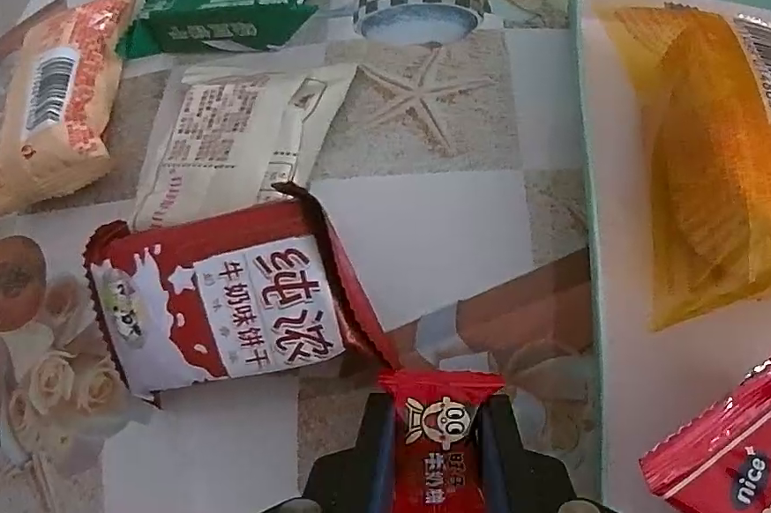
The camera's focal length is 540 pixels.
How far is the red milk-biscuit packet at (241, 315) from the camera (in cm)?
12.9
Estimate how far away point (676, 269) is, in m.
0.14
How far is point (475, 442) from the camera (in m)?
0.12
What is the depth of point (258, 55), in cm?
19.1
